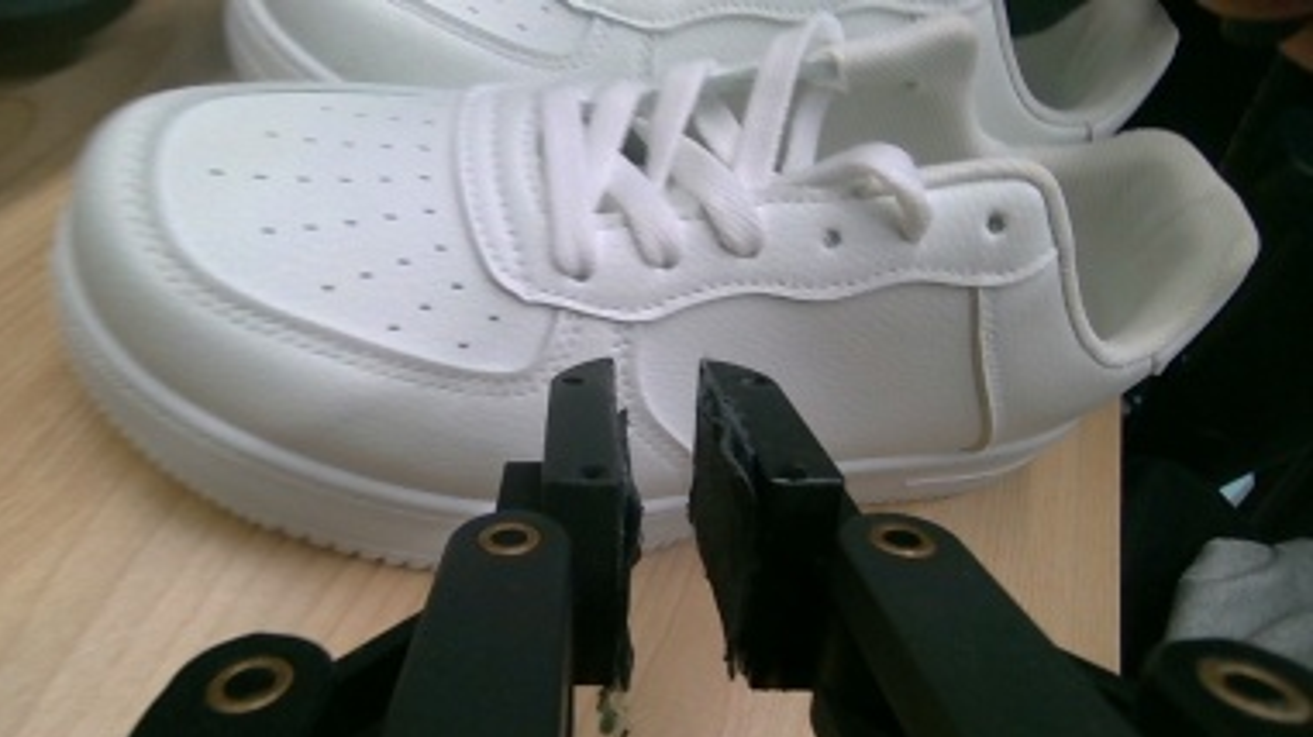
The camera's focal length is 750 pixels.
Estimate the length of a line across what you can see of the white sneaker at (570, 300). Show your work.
Real size ~ 26.2 cm
Opposite edges: (72, 354), (1251, 227)
Apparent size = sqrt((1251 - 72)**2 + (354 - 227)**2) = 1186 px
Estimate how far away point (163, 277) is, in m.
0.125
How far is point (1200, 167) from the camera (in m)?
0.194
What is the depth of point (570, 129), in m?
0.145
